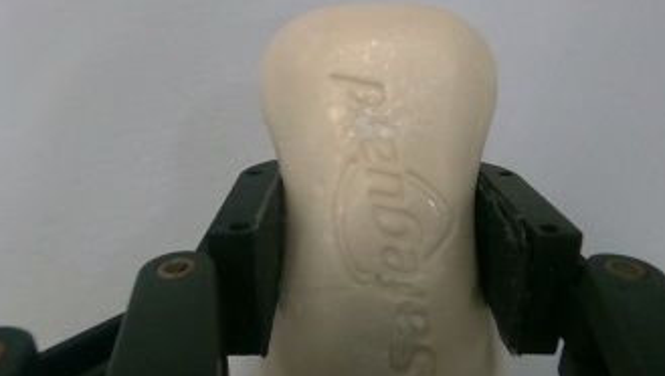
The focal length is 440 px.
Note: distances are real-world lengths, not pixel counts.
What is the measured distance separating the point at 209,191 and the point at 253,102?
31 millimetres

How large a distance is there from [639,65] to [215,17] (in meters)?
0.138

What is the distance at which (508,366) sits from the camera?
0.128 m

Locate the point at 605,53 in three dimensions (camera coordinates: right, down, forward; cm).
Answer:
(8.9, -4.4, 14.1)

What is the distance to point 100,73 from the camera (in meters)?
0.141

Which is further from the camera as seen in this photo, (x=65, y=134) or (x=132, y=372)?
(x=65, y=134)

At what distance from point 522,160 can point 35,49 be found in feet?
0.515

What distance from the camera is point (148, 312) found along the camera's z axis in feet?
0.205

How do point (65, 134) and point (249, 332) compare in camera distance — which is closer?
point (249, 332)

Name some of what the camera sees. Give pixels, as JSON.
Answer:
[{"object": "soap", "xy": [385, 227]}]

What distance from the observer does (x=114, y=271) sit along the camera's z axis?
0.133 m

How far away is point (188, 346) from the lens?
5.6 centimetres

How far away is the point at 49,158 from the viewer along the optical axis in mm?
137

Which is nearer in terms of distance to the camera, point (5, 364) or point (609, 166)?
point (5, 364)

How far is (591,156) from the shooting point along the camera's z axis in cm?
13.7

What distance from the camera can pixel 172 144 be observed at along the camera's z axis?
138 mm

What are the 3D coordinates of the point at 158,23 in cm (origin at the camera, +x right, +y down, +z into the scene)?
(-5.5, -5.2, 14.3)
